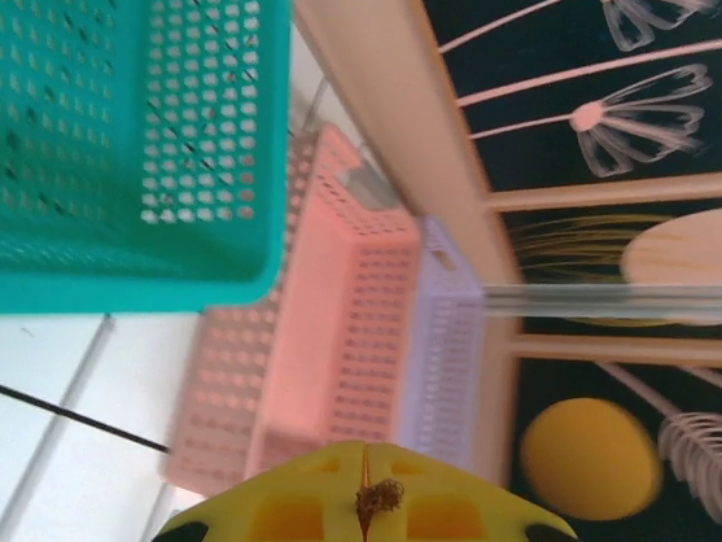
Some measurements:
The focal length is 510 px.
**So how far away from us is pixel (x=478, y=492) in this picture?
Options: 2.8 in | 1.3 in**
2.8 in

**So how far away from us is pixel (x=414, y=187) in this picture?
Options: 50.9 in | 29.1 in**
29.1 in

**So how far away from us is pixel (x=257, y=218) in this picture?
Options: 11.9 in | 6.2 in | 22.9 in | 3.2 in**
11.9 in

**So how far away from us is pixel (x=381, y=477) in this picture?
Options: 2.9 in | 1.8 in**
2.9 in

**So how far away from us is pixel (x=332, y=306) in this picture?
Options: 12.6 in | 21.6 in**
21.6 in

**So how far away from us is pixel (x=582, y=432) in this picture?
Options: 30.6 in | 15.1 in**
30.6 in

